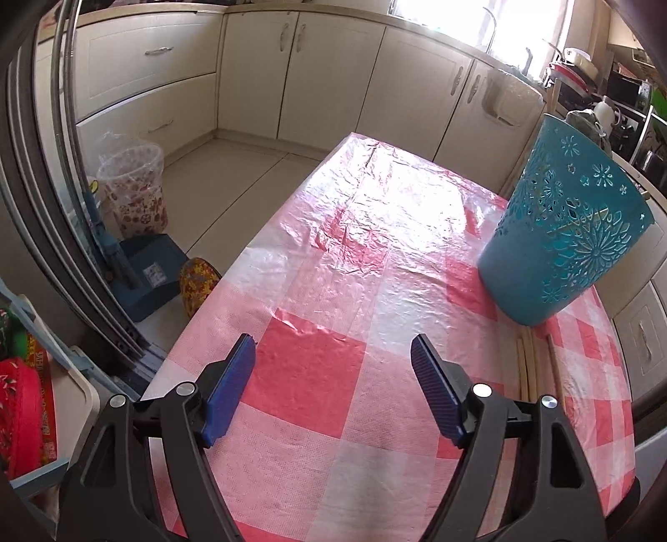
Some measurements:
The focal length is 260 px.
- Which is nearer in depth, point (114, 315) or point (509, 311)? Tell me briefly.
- Out of point (114, 315) and point (509, 311), closest to the camera is point (509, 311).
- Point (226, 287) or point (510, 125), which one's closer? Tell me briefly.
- Of point (510, 125) and point (226, 287), the shallower in depth is point (226, 287).
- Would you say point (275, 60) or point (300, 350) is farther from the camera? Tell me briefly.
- Between point (275, 60) and point (300, 350), the object deeper in the scene is point (275, 60).
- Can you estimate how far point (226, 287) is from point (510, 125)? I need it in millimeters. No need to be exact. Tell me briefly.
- The distance separating point (510, 125) and point (226, 287) is roughly 1201 mm.
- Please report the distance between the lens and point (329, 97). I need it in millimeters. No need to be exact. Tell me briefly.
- In camera coordinates, point (329, 97) has a depth of 936 mm.
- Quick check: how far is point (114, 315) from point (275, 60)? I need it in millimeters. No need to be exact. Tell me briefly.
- The segment joining point (114, 315) and point (275, 60) has a length of 1142 mm.
